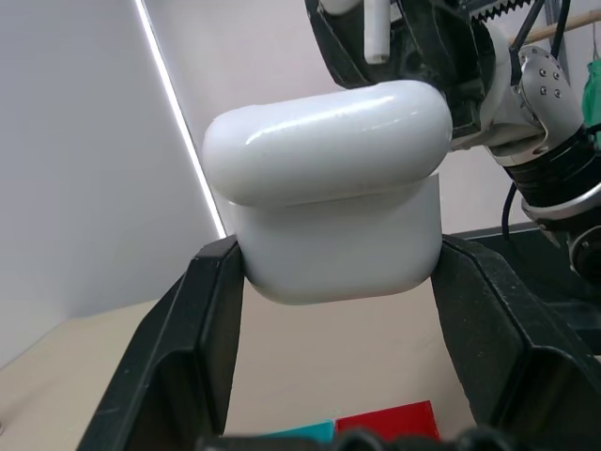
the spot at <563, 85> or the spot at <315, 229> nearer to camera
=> spot at <315, 229>
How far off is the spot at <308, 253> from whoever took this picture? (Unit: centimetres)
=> 8.7
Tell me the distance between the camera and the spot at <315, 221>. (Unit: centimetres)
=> 8.4
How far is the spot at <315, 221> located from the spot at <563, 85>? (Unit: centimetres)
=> 26.2
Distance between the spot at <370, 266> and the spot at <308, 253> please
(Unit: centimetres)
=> 1.5
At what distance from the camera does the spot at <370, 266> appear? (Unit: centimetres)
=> 8.7
